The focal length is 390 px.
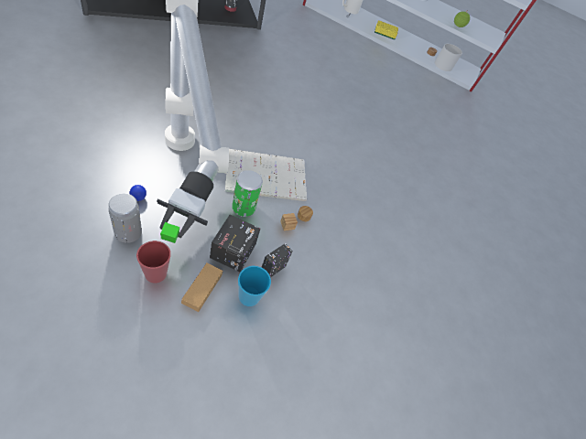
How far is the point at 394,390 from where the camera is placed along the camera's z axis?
871 mm

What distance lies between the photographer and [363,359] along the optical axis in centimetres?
89.5

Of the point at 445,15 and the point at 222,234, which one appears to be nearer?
the point at 222,234

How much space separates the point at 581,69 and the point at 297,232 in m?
2.202

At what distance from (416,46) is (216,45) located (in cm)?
97.2

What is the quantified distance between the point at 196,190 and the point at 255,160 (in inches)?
12.55

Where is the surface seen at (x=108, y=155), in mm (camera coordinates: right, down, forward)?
(-511, -179, 1069)

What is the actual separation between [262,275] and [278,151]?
1.614 feet

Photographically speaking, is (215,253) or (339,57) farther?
(339,57)

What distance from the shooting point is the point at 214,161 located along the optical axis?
957 mm

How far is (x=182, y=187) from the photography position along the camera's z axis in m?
0.903

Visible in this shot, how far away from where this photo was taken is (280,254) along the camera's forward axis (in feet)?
3.003

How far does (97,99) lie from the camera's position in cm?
118.4

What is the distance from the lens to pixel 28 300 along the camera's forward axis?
80.2cm

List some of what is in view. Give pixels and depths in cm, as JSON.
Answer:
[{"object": "book", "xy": [273, 172], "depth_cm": 116.3}, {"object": "box", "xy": [276, 260], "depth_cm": 90.4}, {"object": "block", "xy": [169, 232], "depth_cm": 85.6}, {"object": "can", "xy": [246, 193], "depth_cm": 97.1}]

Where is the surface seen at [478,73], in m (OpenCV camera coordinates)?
(0.885, -0.697, 1.841)

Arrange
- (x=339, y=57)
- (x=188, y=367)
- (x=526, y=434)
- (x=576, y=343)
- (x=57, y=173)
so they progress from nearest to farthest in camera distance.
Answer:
(x=188, y=367), (x=526, y=434), (x=57, y=173), (x=576, y=343), (x=339, y=57)

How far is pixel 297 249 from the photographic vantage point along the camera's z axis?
1.033 metres
